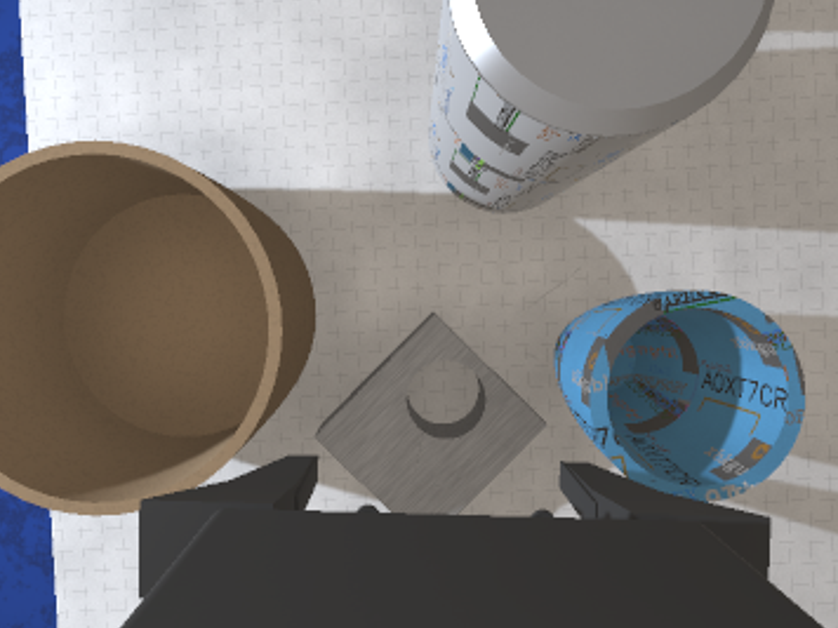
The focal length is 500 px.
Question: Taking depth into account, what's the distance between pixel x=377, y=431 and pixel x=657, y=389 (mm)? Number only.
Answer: 113

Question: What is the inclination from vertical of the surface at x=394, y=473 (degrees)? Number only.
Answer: 90

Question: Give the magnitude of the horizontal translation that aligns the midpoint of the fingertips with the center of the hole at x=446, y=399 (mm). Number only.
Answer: 11

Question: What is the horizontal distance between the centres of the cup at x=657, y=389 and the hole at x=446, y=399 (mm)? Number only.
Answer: 69

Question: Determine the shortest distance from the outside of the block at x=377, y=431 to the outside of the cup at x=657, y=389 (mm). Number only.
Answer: 12

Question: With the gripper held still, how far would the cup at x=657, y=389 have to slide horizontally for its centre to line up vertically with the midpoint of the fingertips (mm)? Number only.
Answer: 77

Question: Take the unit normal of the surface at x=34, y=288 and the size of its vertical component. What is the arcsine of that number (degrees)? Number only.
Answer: 3

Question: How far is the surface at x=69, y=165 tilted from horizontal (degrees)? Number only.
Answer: 87

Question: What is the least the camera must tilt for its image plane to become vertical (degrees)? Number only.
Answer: 86

